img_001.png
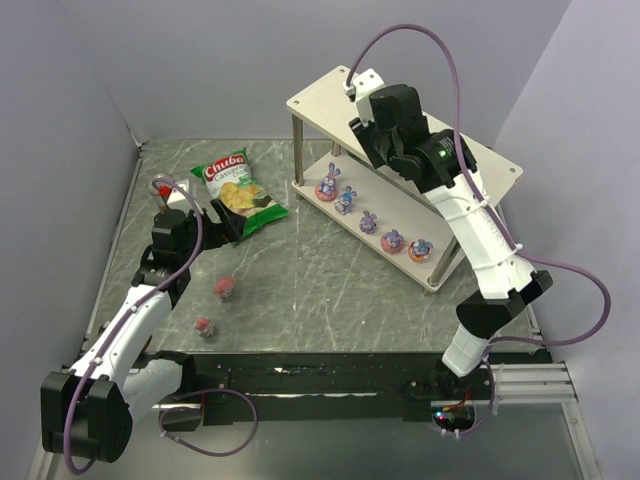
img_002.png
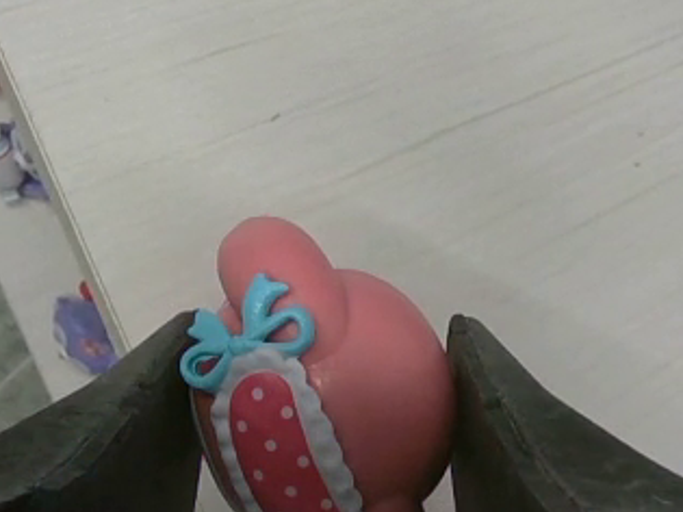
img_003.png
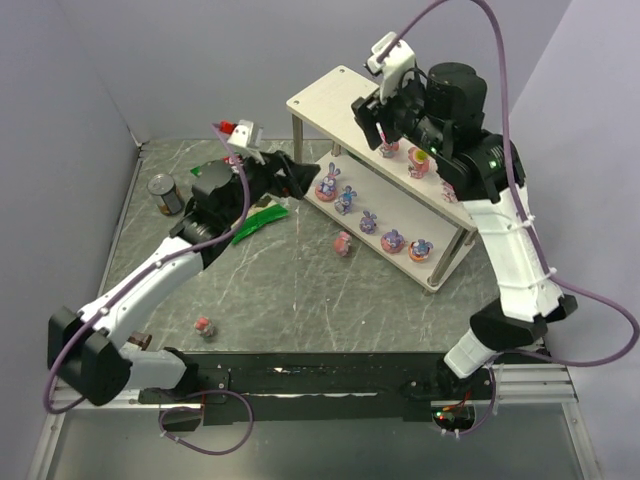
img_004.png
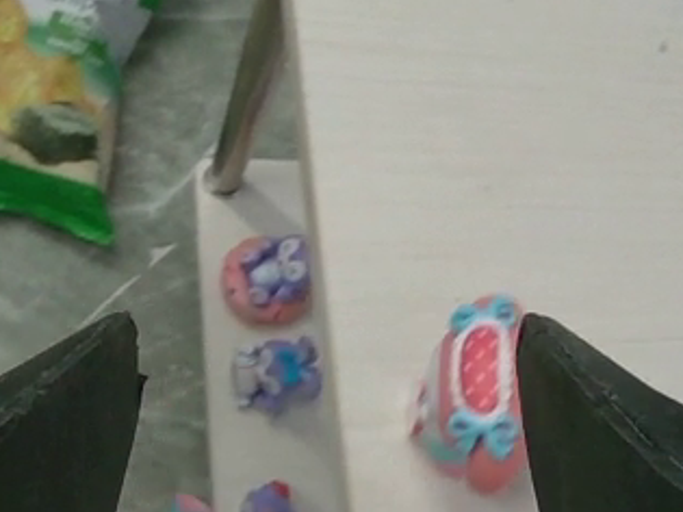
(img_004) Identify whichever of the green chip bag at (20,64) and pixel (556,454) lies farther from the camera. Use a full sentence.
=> Between the green chip bag at (20,64) and pixel (556,454), the more distant from the lens is the green chip bag at (20,64).
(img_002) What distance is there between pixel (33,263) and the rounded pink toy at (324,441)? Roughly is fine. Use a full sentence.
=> The Euclidean distance from pixel (33,263) to the rounded pink toy at (324,441) measures 35 centimetres.
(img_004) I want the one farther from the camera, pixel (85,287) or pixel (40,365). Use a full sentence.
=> Between pixel (40,365) and pixel (85,287), the one that lies farther from the camera is pixel (85,287).
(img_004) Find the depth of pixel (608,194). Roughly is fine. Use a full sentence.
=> Pixel (608,194) sits 34 centimetres from the camera.
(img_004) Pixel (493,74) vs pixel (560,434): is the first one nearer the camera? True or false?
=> false
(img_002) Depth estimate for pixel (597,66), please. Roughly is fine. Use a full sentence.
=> The range from the camera to pixel (597,66) is 22 centimetres.
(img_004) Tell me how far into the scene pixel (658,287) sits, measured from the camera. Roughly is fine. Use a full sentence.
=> In camera coordinates, pixel (658,287) has a depth of 33 centimetres.
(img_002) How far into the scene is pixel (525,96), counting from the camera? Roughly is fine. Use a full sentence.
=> In camera coordinates, pixel (525,96) has a depth of 21 centimetres.
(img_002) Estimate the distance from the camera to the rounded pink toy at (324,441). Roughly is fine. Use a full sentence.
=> The depth at the rounded pink toy at (324,441) is 12 centimetres.
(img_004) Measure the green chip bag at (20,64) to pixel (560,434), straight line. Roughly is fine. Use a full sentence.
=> distance from the green chip bag at (20,64) to pixel (560,434) is roughly 57 centimetres
